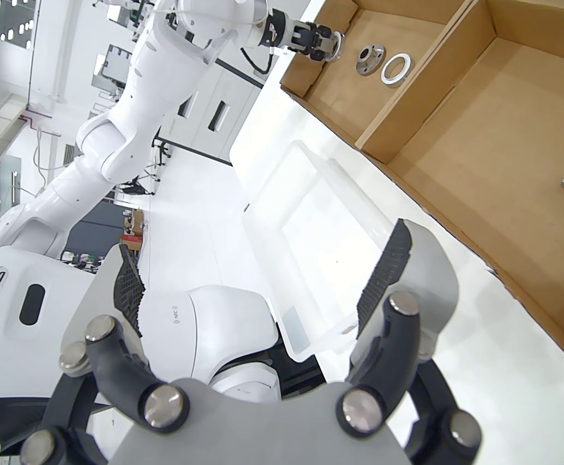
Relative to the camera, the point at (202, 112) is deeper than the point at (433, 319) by 88 centimetres.
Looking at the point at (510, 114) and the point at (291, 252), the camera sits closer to the point at (510, 114).
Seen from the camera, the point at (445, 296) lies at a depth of 8 centimetres.
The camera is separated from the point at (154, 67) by 36 centimetres.
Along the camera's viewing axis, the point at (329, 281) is 46 centimetres out.
